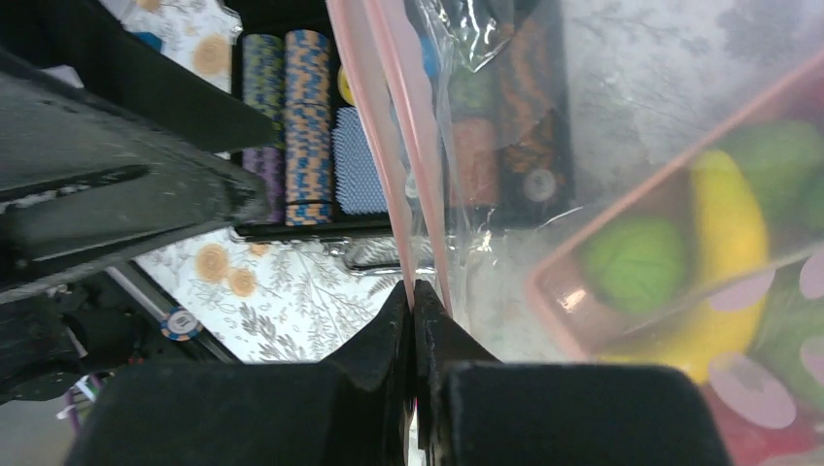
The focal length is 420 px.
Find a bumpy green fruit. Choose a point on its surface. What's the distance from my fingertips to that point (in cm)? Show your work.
Where the fingertips would meet: pixel (413, 289), depth ≈ 14.9 cm
Bumpy green fruit: pixel (634, 254), depth ≈ 27.4 cm
Ahead = object depth − fingertip depth = 27.4 − 14.9 = 12.5 cm
Right of the fingertips ≈ 14.4 cm
Down from the fingertips ≈ -0.7 cm
Total distance = √(ahead² + right² + down²) = √(12.5² + 14.4² + (-0.7)²) = 19.1 cm
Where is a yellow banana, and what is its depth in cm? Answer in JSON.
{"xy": [710, 332], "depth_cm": 25.9}
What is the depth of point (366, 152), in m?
0.365
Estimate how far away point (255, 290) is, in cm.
41.0
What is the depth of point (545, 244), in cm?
35.2
